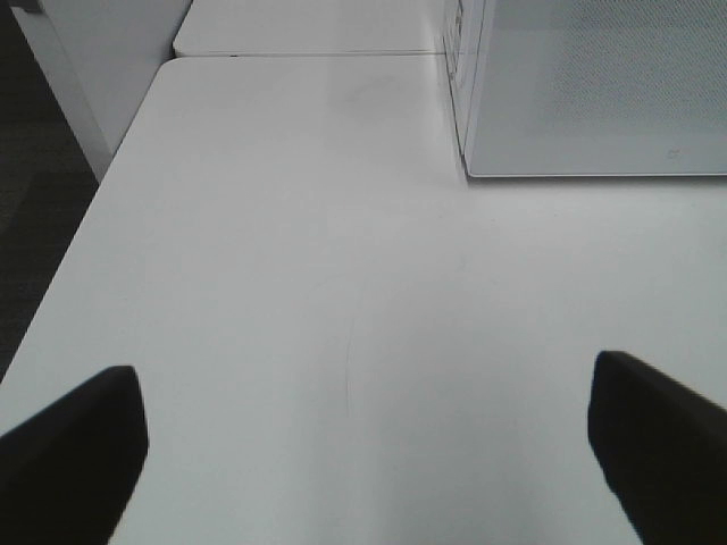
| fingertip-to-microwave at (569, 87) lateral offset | Right: 6.8 inches. |
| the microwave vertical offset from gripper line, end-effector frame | Up: 1.2 inches. |
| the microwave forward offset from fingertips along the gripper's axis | 14.4 inches. |
